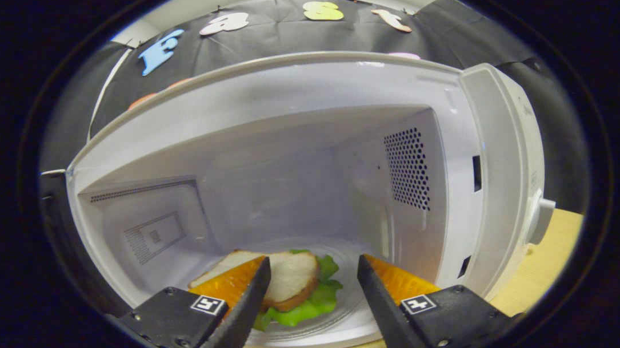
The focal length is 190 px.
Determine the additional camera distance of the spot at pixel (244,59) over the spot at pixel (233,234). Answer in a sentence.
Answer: Along the viewing axis, the spot at pixel (244,59) lies beyond the spot at pixel (233,234) by 12.9 cm.
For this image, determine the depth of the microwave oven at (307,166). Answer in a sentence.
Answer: The distance from the camera to the microwave oven at (307,166) comes out to 33.0 cm.
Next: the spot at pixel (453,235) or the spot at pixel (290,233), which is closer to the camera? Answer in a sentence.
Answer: Between the spot at pixel (453,235) and the spot at pixel (290,233), the one closer to the camera is the spot at pixel (453,235).
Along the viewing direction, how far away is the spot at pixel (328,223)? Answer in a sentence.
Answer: In this image, the depth of the spot at pixel (328,223) is roughly 34.3 cm.
